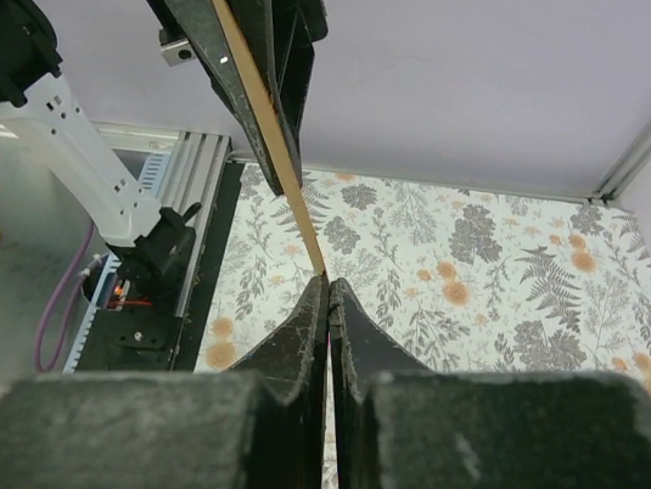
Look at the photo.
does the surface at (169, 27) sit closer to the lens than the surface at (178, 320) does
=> yes
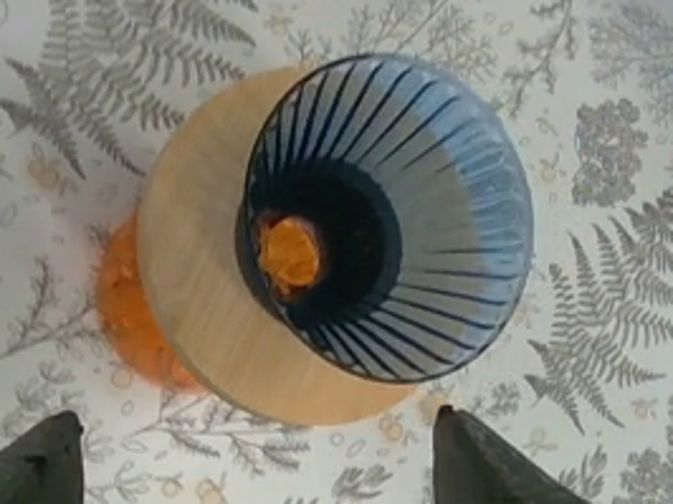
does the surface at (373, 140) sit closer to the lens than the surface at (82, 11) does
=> yes
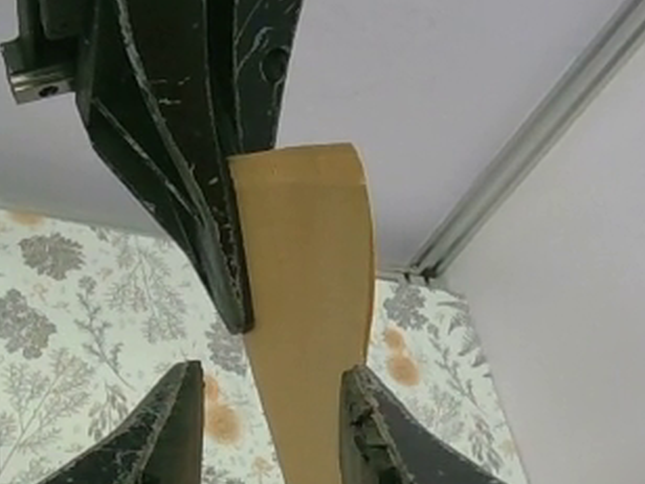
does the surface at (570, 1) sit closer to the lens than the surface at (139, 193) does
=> no
